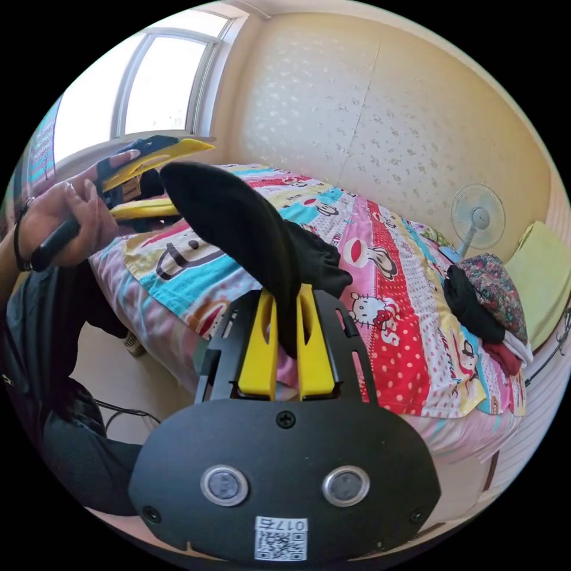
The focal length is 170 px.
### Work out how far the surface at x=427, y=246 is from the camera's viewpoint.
Around 30.6 in

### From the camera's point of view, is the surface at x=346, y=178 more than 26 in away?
Yes

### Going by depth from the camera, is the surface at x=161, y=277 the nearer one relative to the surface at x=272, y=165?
Yes

